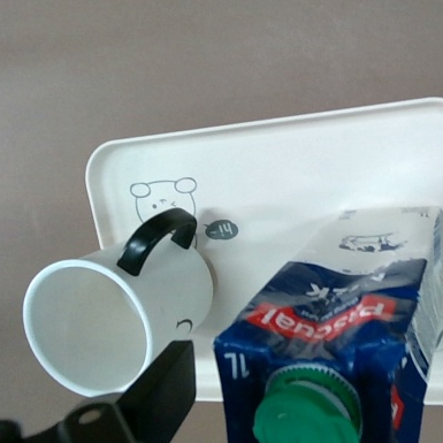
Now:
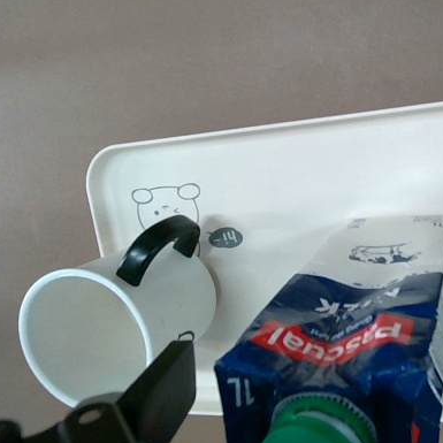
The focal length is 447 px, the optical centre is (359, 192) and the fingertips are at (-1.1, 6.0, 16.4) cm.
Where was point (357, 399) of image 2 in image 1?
[342, 370]
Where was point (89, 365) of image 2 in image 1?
[91, 352]
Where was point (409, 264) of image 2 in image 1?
[395, 251]
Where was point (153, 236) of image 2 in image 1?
[152, 228]
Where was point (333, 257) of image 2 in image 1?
[324, 246]
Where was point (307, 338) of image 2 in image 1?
[298, 319]
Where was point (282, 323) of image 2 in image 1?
[275, 305]
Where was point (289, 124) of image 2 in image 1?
[282, 120]
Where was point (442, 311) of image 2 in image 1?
[427, 296]
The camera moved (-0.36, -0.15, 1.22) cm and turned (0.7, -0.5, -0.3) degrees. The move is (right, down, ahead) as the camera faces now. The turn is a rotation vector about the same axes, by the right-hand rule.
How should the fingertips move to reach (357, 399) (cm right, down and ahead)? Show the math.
In image 1: (342, 370)
Lens distortion: small
Without the rotation = (342, 370) rotated by (-0.7, 0.5, 0.3) degrees = (345, 376)
Shift in y = 376 − 399 = -23 px
Pixels from centre = 376 − 192 = 184 px
Depth = (focal length × move down − pixels from centre × move ahead) ÷ shift = (447 × (-0.15) − 184 × 1.22) ÷ (-23) = (-67.05 − 224.48) ÷ (-23) = -291.53 ÷ (-23) = 12.7 cm
Right of the camera = (x − centre x) × depth ÷ focal length = (357 − 359) × 12.7 ÷ 447 = -0.1 cm
Down from the camera = (y − centre y) × depth ÷ focal length = (399 − 192) × 12.7 ÷ 447 = 5.9 cm
From the fingertips = (right, down, depth) − fingertips = (-0.1, 5.9, 12.7) − (-1.1, 6.0, 16.4) = (1.0, -0.1, -3.7) cm
Between the fingers? maybe
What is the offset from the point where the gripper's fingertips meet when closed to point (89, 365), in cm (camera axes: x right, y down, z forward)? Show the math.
In image 1: (91, 352)
Lens distortion: small
Without the rotation = (91, 352) rotated by (-0.7, 0.5, 0.3) degrees = (94, 356)
Shift in y = 356 − 365 = -9 px, too small to triangulate
Estimated depth ≈ 29.8 cm
Right of the camera ≈ -18.3 cm
Down from the camera ≈ 11.7 cm
From the fingertips = (right, down, depth) − fingertips = (-18.3, 11.7, 29.8) − (-1.1, 6.0, 16.4) = (-17.2, 5.7, 13.4) cm
Between the fingers? no
